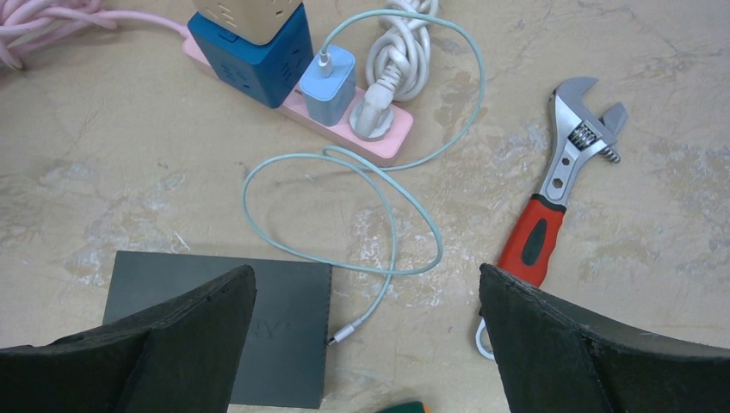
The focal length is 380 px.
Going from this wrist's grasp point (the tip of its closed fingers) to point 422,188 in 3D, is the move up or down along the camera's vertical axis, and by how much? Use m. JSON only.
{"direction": "up", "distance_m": 0.046}

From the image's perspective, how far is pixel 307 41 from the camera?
0.28 m

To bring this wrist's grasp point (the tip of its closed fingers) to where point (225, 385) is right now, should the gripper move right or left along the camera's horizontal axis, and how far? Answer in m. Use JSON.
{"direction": "left", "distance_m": 0.044}

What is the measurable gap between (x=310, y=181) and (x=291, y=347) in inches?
5.14

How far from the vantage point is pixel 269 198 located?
309 millimetres

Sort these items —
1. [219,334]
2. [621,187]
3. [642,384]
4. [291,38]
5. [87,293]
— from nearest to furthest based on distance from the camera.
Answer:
1. [642,384]
2. [219,334]
3. [291,38]
4. [87,293]
5. [621,187]

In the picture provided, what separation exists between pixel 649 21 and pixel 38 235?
576mm

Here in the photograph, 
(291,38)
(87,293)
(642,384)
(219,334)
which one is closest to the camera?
(642,384)

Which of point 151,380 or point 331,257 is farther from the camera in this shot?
point 331,257

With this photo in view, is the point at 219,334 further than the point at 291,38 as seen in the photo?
No

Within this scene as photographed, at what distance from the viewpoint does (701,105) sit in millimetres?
336

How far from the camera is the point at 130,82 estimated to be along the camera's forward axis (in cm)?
33.0

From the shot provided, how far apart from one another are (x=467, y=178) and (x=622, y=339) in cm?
25.0

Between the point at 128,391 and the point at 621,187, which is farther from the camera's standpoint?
the point at 621,187

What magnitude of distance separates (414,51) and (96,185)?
0.28 meters

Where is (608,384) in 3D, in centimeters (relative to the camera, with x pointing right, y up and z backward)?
(4.4, -3.2, -6.9)

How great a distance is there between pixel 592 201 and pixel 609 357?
0.29 meters

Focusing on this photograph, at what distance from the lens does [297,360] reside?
0.26 metres

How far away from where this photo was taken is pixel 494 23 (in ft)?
1.15

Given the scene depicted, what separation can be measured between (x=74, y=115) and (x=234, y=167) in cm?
15.1

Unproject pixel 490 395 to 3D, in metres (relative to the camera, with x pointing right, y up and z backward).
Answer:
(0.089, -0.138, -0.279)

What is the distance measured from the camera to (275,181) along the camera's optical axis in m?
0.31

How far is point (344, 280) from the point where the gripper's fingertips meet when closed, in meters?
0.15

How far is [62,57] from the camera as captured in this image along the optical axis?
33.4cm

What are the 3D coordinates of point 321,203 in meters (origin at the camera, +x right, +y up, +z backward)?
(-0.042, 0.007, -0.309)

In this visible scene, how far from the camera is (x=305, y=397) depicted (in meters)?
0.26

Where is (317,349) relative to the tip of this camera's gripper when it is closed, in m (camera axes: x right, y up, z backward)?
(-0.037, -0.071, -0.114)
